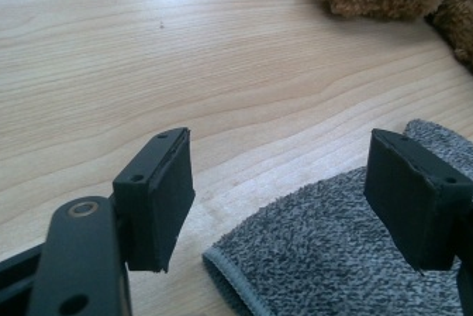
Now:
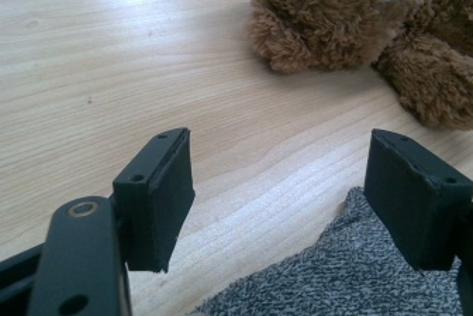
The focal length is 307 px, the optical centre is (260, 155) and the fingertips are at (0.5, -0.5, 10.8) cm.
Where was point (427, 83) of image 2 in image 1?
out of view
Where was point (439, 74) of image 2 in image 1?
out of view
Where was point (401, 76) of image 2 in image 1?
[459, 28]
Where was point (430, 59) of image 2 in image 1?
out of view
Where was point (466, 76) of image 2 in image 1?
out of view
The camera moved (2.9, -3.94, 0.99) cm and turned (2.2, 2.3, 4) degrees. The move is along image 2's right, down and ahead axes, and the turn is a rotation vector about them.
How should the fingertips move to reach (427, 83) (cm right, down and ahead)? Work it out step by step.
In image 1: out of view, so can't triangulate
Depth ≈ 21.8 cm
Right of the camera = (x − centre x) × depth / focal length = (427 − 260) × 21.8 / 307 = 11.9 cm
Down from the camera = (y − centre y) × depth / focal length = (83 − 155) × 21.8 / 307 = -5.1 cm
Offset = (right, down, depth) − fingertips = (11.9, -5.1, 21.8) − (0.5, -0.5, 10.8) = (11.4, -4.6, 11.0) cm
Would closing now pinch that exact spot? no
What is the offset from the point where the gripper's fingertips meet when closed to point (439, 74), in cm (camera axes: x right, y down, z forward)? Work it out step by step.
In image 1: out of view, so can't triangulate
Depth ≈ 21.0 cm
Right of the camera ≈ 12.4 cm
Down from the camera ≈ -5.6 cm
Offset = (right, down, depth) − fingertips = (12.4, -5.6, 21.0) − (0.5, -0.5, 10.8) = (11.9, -5.1, 10.2) cm
Would closing now pinch that exact spot? no
